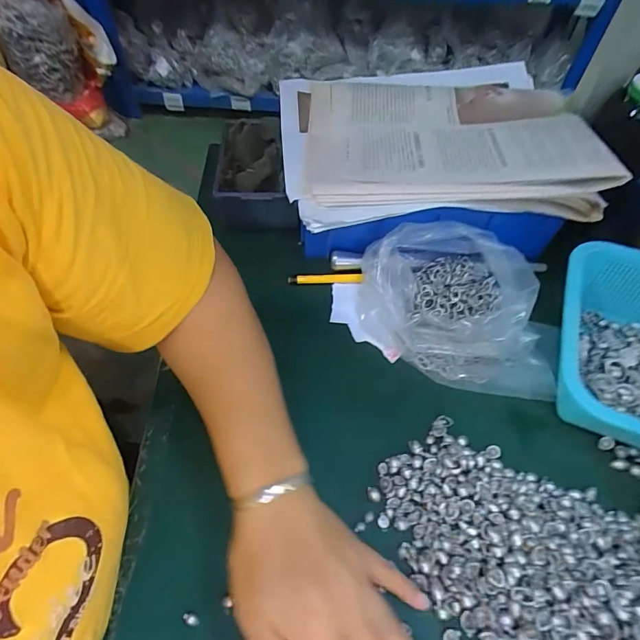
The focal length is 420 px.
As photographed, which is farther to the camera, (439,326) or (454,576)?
(439,326)

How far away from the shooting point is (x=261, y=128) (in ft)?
1.810

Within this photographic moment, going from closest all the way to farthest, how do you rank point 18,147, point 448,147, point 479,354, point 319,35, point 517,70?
point 18,147
point 479,354
point 448,147
point 517,70
point 319,35

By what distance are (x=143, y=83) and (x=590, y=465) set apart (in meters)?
2.757

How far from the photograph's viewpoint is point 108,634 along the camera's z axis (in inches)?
11.00

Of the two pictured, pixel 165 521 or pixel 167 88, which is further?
pixel 167 88

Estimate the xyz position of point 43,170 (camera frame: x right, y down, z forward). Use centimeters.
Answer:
(-12.0, -6.5, 18.3)

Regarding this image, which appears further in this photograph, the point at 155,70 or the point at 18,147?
the point at 155,70

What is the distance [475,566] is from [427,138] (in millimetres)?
393

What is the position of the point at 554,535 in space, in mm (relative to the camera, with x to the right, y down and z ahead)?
(172, 158, 309)

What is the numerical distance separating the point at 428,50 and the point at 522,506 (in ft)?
6.472

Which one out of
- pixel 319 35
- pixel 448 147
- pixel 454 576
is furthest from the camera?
pixel 319 35

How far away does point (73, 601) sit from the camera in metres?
0.206

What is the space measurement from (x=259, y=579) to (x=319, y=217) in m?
0.282

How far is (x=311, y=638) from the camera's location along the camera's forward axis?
0.795ft

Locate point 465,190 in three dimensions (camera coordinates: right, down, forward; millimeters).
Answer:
(130, -116, 378)

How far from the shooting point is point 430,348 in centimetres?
39.7

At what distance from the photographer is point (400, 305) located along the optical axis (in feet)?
1.323

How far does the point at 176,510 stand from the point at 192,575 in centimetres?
4.8

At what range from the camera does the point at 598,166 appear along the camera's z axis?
0.373m

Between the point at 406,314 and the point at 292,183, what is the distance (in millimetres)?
171

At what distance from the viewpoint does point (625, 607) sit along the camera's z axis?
0.275 metres

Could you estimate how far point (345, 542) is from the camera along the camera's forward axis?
28.0cm
